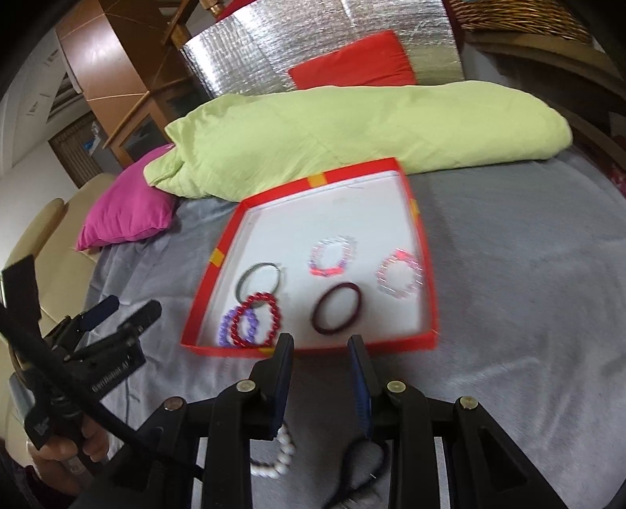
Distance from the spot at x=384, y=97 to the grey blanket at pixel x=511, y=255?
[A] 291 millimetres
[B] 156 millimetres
[A] 291 millimetres
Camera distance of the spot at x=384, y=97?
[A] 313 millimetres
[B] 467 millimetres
[A] 313 millimetres
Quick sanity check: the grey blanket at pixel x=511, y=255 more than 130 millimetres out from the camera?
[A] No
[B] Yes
[B] Yes
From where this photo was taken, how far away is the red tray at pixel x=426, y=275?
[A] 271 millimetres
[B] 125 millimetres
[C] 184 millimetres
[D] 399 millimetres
[C] 184 millimetres
